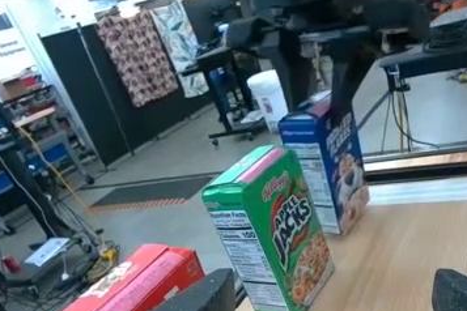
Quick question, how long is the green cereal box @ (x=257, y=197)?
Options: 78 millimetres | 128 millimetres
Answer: 128 millimetres
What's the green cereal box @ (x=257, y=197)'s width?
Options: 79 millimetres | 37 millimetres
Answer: 79 millimetres
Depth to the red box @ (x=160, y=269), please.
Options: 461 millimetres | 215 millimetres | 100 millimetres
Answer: 215 millimetres
